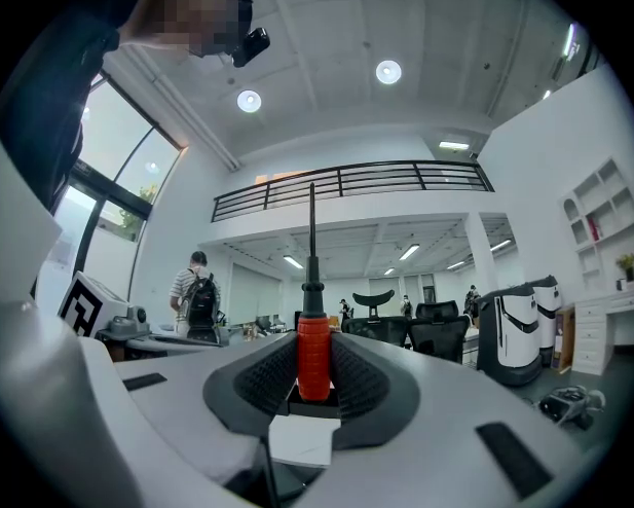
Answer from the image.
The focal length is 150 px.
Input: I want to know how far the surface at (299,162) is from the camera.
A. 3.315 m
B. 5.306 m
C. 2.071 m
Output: A.
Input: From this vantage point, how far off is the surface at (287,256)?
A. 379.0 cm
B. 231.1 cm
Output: A.
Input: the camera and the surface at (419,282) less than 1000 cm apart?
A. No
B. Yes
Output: B.
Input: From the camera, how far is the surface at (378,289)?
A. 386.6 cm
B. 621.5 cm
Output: B.
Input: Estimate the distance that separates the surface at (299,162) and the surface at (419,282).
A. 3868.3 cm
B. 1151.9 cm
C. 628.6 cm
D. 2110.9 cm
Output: C.
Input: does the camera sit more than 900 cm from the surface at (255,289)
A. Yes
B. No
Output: B.
